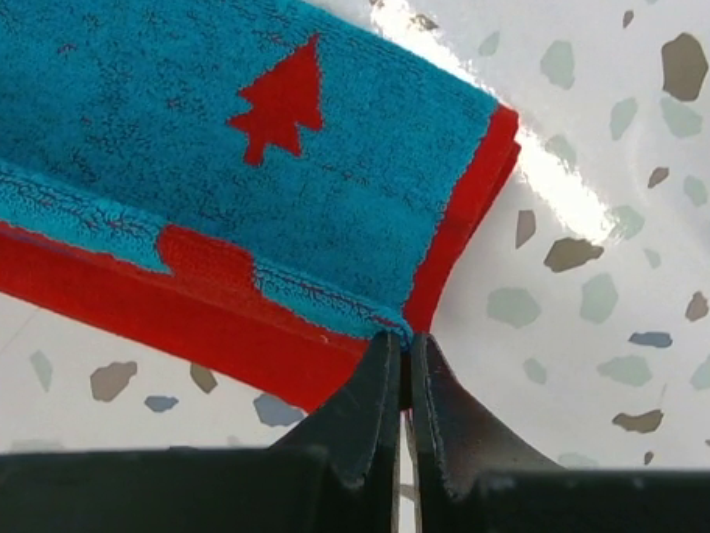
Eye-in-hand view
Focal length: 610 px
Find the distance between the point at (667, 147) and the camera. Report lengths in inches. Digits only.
7.8
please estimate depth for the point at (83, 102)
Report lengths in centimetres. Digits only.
18.7
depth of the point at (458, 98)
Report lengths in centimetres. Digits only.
19.1
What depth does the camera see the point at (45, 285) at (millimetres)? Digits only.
213
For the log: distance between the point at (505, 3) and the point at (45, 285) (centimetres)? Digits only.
17.6
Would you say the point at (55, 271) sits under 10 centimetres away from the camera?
no
